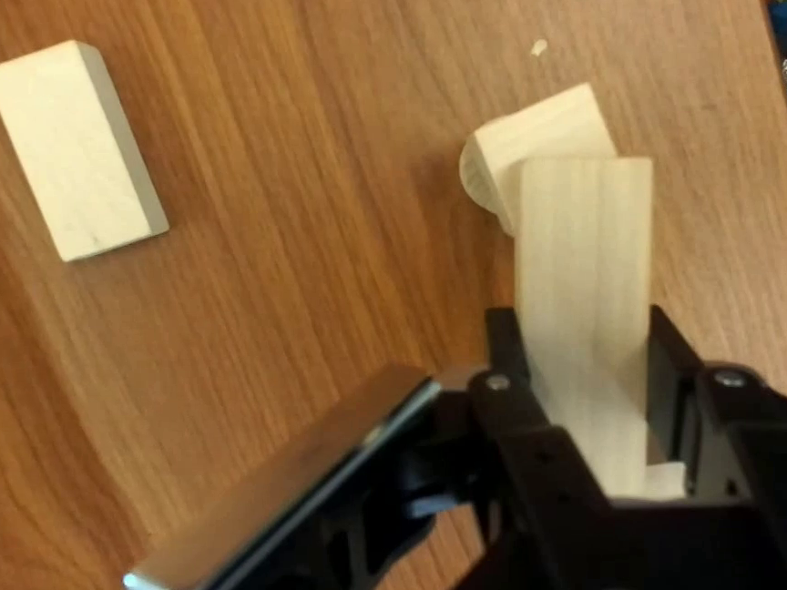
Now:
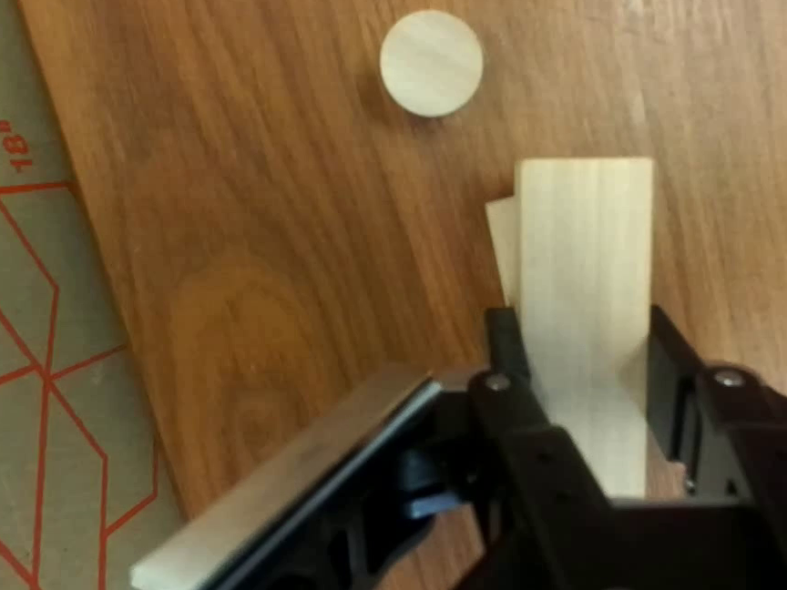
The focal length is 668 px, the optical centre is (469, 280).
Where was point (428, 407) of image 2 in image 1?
on the gripper
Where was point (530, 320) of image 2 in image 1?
moved
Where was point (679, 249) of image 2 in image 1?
[201, 95]
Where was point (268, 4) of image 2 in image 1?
out of view
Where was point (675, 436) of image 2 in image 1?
on the gripper
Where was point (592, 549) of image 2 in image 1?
on the gripper
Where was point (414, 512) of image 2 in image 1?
on the gripper
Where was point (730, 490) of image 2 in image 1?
on the gripper
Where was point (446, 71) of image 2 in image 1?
out of view
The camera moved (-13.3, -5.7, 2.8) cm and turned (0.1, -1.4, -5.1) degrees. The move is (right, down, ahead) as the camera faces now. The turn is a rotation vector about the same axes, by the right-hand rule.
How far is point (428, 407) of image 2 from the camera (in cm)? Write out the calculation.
Same point in image 1: it moves with the camera, so can't triangulate
Depth ≈ 11.9 cm
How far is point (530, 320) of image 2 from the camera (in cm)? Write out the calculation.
Same point in image 1: it moved, so can't triangulate
Depth ≈ 15.9 cm
